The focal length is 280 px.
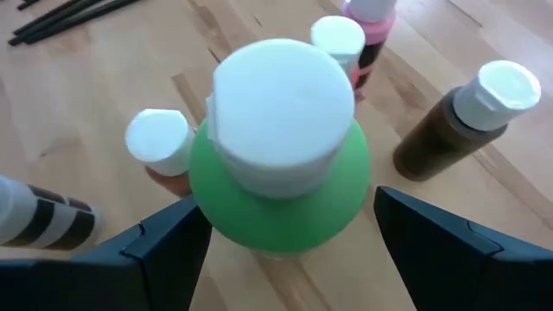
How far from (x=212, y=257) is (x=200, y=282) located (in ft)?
0.058

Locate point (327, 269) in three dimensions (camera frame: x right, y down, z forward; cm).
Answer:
(3.5, 7.8, 18.8)

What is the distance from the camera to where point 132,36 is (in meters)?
0.270

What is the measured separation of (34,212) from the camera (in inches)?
5.80

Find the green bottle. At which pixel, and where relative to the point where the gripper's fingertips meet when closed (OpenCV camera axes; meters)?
[281, 194], offset (-0.009, -0.008, -0.041)

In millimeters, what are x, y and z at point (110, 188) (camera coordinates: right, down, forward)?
(-126, 27, 213)

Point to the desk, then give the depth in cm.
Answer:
(104,78), 25.2 cm

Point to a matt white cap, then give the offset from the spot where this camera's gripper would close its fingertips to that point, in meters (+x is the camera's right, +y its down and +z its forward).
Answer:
(281, 108), offset (-0.009, -0.027, -0.055)

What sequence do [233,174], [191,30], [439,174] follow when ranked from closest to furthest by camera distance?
[233,174], [439,174], [191,30]

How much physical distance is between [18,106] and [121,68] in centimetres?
9.2

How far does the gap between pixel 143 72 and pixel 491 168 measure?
0.299m

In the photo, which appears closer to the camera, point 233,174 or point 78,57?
point 233,174

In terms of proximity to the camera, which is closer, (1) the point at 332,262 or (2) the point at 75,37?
(1) the point at 332,262

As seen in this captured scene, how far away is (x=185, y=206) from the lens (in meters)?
0.086

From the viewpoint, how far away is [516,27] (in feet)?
0.859

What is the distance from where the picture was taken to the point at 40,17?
27.9 centimetres

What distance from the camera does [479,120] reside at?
0.438 feet

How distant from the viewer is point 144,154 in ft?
0.377

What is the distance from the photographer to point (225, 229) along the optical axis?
0.077m

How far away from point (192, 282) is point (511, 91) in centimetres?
15.0
